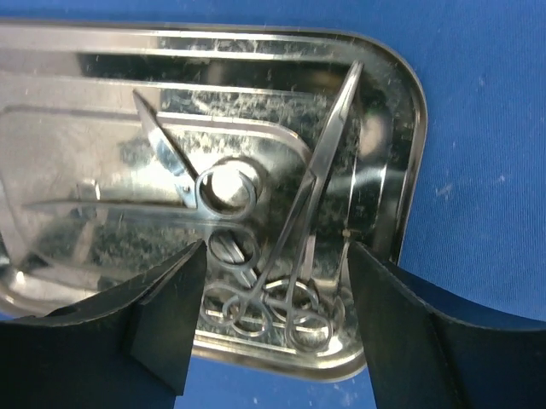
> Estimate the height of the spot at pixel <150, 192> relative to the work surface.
0.0 cm
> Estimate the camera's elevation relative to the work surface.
13.7 cm
